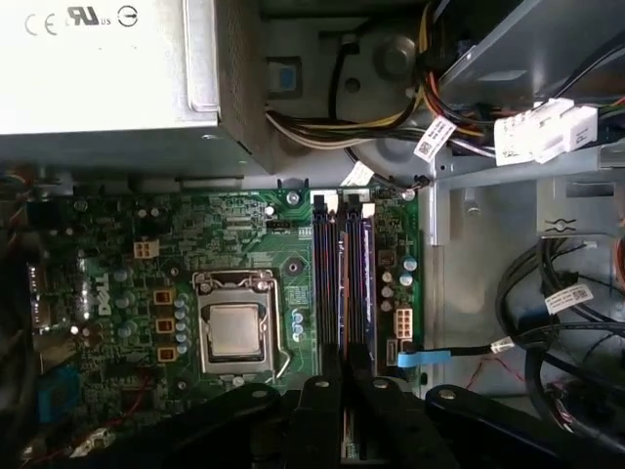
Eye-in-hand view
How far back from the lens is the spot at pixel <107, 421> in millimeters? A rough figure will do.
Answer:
approximately 251 mm
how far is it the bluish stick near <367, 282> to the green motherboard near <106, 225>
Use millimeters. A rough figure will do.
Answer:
approximately 165 mm
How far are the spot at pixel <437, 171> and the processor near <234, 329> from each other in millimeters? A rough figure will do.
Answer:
approximately 163 mm
